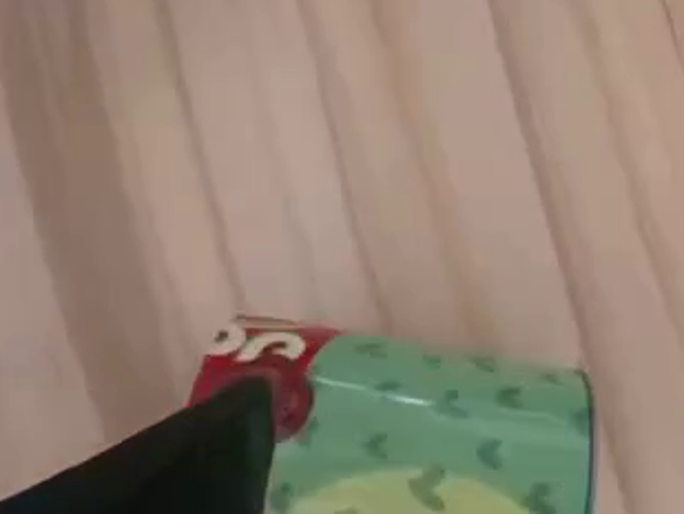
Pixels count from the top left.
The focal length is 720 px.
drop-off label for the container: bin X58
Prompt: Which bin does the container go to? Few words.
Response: Bin X58

Prompt: What's the spatial distance between point (390,404) and the green can at (417,486), in m? Just the number.
Response: 0.017

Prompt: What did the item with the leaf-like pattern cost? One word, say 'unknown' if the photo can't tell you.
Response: Unknown

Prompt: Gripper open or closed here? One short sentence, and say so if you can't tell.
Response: I can't tell, since only one dark finger-like part is in view.

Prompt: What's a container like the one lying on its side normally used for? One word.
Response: Storage

